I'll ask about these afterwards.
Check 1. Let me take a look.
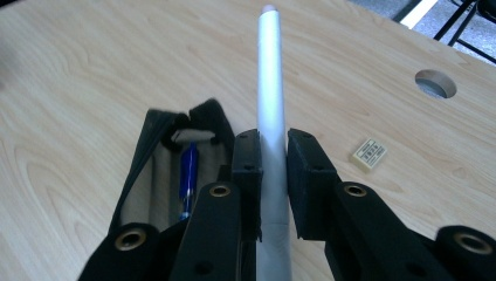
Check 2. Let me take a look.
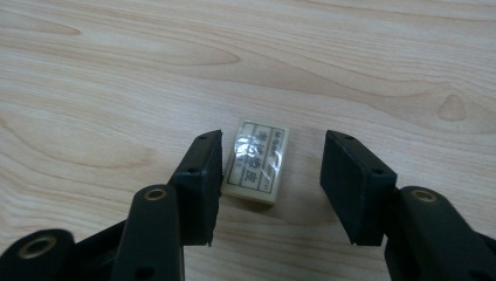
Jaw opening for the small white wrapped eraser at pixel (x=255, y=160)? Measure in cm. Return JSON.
{"answer_cm": 2.1}
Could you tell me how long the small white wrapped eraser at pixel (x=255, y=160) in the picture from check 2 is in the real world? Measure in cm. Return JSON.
{"answer_cm": 3.1}
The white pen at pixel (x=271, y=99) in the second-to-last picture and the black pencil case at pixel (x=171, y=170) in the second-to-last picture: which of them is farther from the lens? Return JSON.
{"answer": "black pencil case"}
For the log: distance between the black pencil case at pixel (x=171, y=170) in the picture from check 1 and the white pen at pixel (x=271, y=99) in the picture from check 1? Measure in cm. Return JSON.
{"answer_cm": 16.4}
